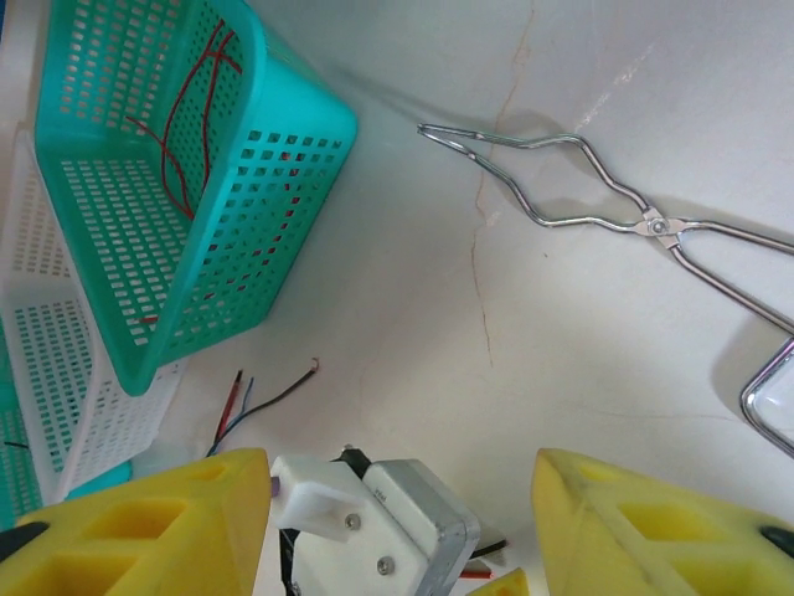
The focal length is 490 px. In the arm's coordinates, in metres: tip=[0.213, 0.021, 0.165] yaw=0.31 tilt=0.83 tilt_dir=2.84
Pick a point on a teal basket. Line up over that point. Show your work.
Teal basket: at (178, 278)
Where the gripper would land: (642, 368)
Error right in the image ≈ -0.216 m
Error up in the image ≈ 0.038 m
Image right, in the arm's axes = (cos(yaw), sin(yaw)) = (cos(0.31), sin(0.31)) = (0.952, 0.305)
Image up, in the arm's axes = (-sin(yaw), cos(yaw)) = (-0.305, 0.952)
Move = error right × image right + error up × image up = -0.216 × (0.952, 0.305) + 0.038 × (-0.305, 0.952) = (-0.217, -0.030) m
New position = tip + move = (0.213, 0.021) + (-0.217, -0.030) = (-0.004, -0.009) m
Length of the move = √((-0.217)² + (-0.030)²) = 0.219 m
Lined up before the move (within 0.02 m)? 0.219 ≥ 0.02, so no
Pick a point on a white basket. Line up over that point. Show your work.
White basket: at (87, 427)
Where the gripper would land: (642, 368)
Error right in the image ≈ -0.401 m
Error up in the image ≈ -0.087 m
Image right, in the arm's axes = (cos(yaw), sin(yaw)) = (cos(0.31), sin(0.31)) = (0.952, 0.305)
Image up, in the arm's axes = (-sin(yaw), cos(yaw)) = (-0.305, 0.952)
Move = error right × image right + error up × image up = -0.401 × (0.952, 0.305) + (-0.087) × (-0.305, 0.952) = (-0.355, -0.205) m
New position = tip + move = (0.213, 0.021) + (-0.355, -0.205) = (-0.142, -0.184) m
Length of the move = √((-0.355)² + (-0.205)²) = 0.410 m
Lined up before the move (within 0.02 m)? 0.410 ≥ 0.02, so no
